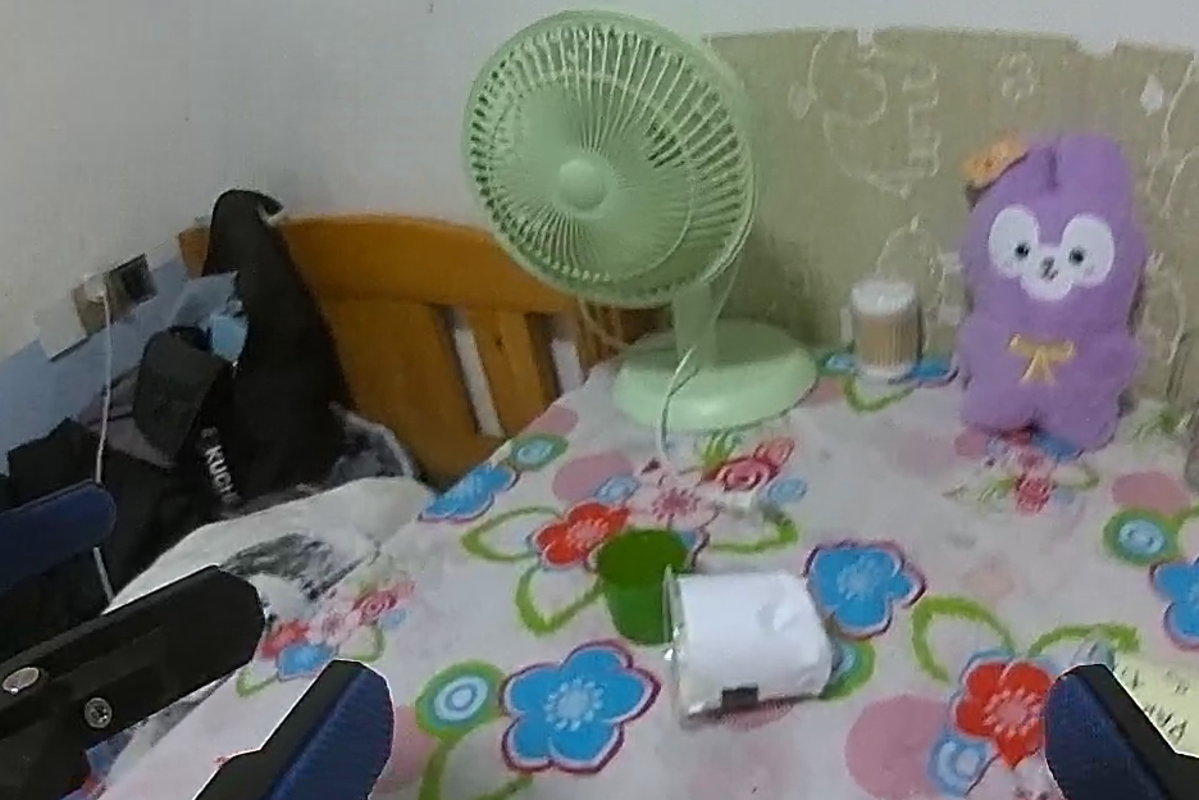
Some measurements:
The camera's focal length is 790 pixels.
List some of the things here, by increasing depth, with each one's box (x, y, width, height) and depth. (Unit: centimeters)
white paper roll: [667, 572, 167, 145]; 34.6 cm
green cup: [593, 528, 95, 118]; 43.9 cm
green electric fan: [464, 12, 352, 424]; 46.2 cm
purple plush toy: [957, 133, 191, 317]; 49.4 cm
white cylindrical container: [849, 277, 72, 104]; 61.2 cm
wooden chair: [281, 215, 375, 273]; 91.5 cm
black bag: [204, 190, 146, 310]; 94.0 cm

